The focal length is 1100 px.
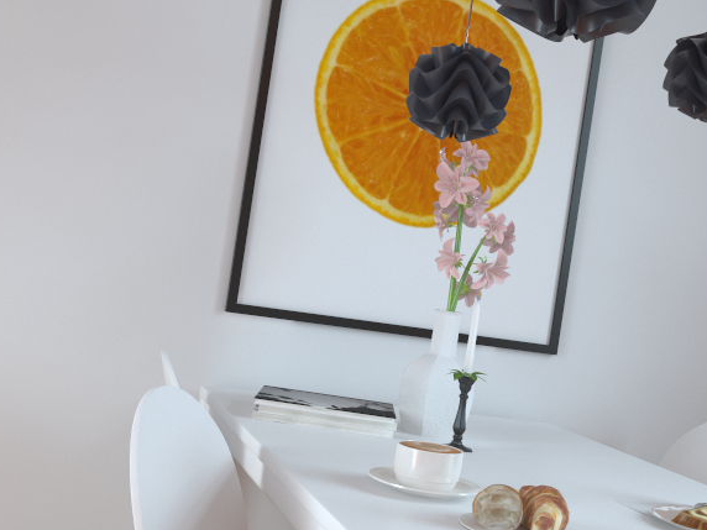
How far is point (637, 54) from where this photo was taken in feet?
8.67

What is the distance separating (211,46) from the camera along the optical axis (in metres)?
2.36

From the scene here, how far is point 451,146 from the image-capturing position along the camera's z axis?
8.24 ft

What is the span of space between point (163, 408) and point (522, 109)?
4.50 ft

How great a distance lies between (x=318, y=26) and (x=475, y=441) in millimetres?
972

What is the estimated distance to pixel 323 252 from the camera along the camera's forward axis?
2435 millimetres

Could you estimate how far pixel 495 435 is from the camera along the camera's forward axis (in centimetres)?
222

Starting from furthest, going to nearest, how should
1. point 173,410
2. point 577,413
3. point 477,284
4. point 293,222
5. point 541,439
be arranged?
1. point 577,413
2. point 293,222
3. point 541,439
4. point 477,284
5. point 173,410

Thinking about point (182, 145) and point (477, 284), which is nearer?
point (477, 284)

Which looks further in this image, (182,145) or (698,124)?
(698,124)

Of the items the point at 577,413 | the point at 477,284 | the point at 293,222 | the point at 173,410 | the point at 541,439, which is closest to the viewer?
the point at 173,410

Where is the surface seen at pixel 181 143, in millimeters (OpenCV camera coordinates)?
(-368, -258, 2352)

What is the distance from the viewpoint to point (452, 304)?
6.91ft

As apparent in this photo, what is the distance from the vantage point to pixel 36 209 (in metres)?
2.27

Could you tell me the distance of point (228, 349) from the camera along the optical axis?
2396 millimetres

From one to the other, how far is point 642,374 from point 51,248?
1427 millimetres

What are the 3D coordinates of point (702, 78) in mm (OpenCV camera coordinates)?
(599, -320, 1864)

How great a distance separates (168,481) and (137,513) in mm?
175

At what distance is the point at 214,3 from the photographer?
236cm

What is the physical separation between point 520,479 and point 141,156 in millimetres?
1091

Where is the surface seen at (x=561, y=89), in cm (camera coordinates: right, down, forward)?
(49, -42, 258)

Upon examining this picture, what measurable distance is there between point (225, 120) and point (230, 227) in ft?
0.76

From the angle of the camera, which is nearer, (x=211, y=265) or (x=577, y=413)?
(x=211, y=265)
